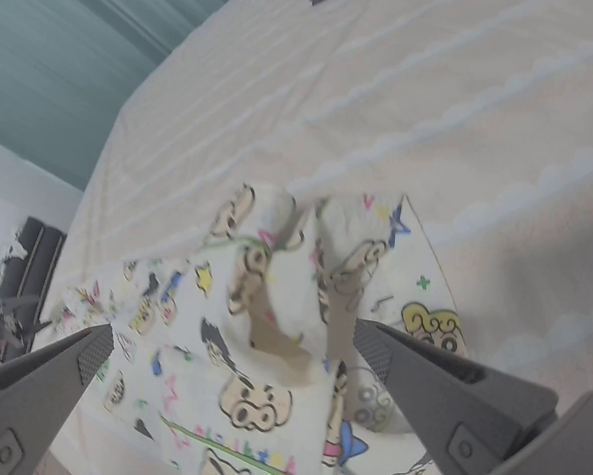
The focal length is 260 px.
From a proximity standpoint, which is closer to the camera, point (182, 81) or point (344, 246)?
point (344, 246)

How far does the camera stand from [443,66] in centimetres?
18.6

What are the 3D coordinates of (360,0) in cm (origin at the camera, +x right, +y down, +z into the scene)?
(11.4, -32.6, 28.5)

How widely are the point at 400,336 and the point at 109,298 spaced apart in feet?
1.23

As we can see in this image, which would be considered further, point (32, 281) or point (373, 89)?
point (32, 281)

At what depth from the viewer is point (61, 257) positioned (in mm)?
610

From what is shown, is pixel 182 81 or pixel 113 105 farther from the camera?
pixel 113 105

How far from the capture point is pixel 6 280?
3.658 ft

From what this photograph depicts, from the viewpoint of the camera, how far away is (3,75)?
0.74 meters

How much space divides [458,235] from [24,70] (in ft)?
6.96

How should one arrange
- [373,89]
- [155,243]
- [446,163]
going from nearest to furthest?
[446,163] → [373,89] → [155,243]

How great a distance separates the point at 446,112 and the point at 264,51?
347 millimetres

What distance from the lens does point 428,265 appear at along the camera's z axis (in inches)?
6.04

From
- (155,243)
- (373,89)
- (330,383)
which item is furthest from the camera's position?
(155,243)

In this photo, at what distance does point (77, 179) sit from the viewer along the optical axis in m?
1.70

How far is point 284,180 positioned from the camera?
23.8cm

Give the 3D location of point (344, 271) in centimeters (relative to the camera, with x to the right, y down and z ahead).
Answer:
(3.2, 2.3, 17.9)

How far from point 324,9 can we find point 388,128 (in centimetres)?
29.9

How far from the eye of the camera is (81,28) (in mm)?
787

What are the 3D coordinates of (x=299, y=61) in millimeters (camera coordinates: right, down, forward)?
(15, -232, 302)

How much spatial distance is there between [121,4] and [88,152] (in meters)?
1.22

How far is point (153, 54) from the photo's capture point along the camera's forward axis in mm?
1085
